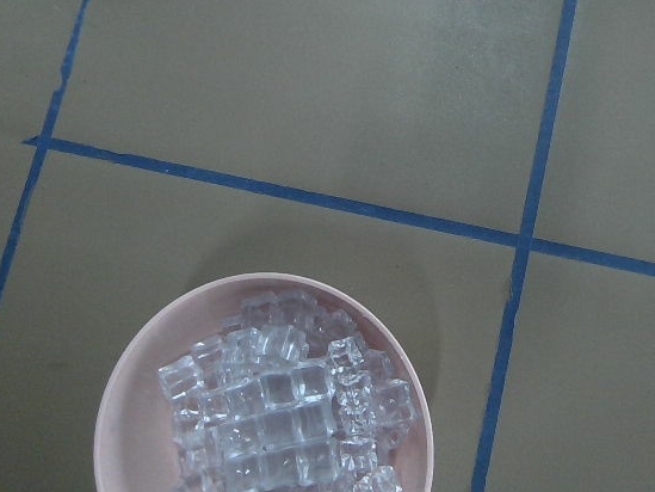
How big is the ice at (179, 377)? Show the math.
Physical size ≈ 2.5 cm
Opposite edges: (163, 386), (198, 369)
Apparent size = √((198 - 163)² + (386 - 369)²) = 39 px
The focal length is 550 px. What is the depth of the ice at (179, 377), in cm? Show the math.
Depth = focal length · physical size / apparent size = 550 · 2.5 / 39 = 35.3 cm
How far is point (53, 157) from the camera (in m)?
0.464
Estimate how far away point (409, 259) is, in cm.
42.3
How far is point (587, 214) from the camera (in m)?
0.416
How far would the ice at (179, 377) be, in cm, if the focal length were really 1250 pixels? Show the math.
Depth = focal length · physical size / apparent size = 1250 · 2.5 / 39 = 80.1 cm
